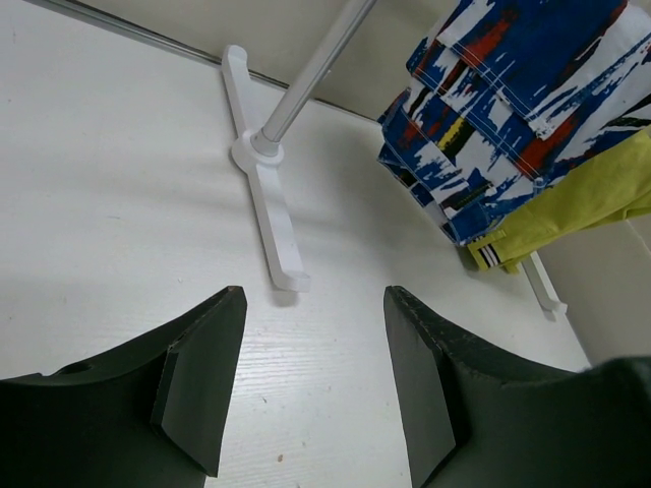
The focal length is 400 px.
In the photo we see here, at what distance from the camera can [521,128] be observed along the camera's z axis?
39.9 cm

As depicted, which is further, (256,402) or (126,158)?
(126,158)

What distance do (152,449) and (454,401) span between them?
55mm

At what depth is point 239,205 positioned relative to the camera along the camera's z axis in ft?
1.43

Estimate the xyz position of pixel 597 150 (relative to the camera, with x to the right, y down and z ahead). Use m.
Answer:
(0.259, -0.095, 0.378)

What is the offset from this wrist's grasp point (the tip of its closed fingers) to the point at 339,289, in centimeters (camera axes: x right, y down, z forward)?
(1.8, 2.8, 29.8)

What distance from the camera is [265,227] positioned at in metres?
0.42

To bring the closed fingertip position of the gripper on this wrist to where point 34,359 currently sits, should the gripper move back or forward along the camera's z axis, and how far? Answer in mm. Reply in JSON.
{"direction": "forward", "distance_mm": 119}

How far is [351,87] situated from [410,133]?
0.836 ft

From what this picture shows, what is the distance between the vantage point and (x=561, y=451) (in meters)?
0.04

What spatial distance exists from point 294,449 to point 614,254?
65.7cm

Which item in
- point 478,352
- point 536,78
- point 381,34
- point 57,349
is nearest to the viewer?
point 478,352

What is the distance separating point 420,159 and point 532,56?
149 mm

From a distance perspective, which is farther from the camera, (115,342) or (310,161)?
(310,161)

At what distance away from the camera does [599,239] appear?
70.8 cm

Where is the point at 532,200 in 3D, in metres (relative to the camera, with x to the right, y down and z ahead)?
(0.304, -0.073, 0.589)

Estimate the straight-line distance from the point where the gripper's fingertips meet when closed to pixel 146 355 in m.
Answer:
0.07

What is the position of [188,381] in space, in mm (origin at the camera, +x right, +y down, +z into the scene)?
(-32, 30, 90)

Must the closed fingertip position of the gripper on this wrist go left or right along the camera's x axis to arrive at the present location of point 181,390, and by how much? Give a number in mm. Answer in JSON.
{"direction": "left", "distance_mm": 26}

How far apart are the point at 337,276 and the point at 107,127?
28.6 cm

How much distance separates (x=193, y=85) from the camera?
0.50m

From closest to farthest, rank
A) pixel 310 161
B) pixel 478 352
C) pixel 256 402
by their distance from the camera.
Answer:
pixel 478 352 < pixel 256 402 < pixel 310 161

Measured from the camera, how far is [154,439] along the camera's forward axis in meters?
0.07

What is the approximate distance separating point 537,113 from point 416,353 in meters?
0.38

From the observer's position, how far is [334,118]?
2.087 ft

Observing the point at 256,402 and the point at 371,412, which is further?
the point at 371,412

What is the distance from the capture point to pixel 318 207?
502mm
